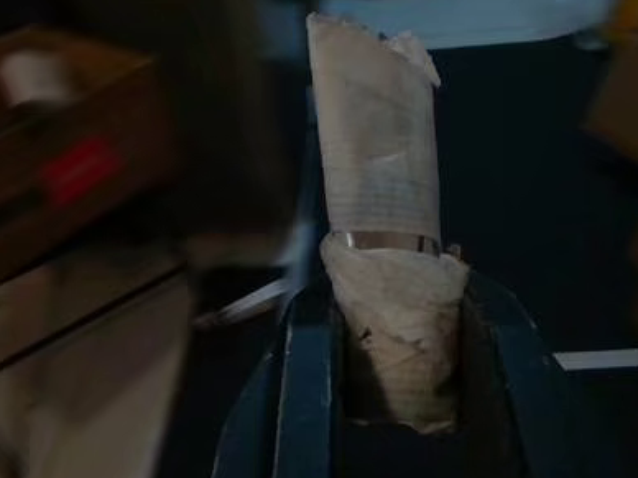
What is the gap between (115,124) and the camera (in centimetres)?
87.2

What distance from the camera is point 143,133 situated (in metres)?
0.91

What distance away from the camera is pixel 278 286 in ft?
4.10

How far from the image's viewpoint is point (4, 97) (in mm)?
1013

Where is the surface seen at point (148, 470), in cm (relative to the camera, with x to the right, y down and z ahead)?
(-24.9, 33.8, 101.7)

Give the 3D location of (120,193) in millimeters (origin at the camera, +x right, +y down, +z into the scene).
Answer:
(-267, -63, 914)

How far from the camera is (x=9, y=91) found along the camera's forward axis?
3.218 ft

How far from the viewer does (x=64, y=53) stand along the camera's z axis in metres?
0.99

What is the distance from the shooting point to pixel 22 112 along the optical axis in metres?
0.95

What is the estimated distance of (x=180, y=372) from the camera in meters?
1.14

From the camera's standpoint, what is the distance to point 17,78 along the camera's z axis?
3.203 ft
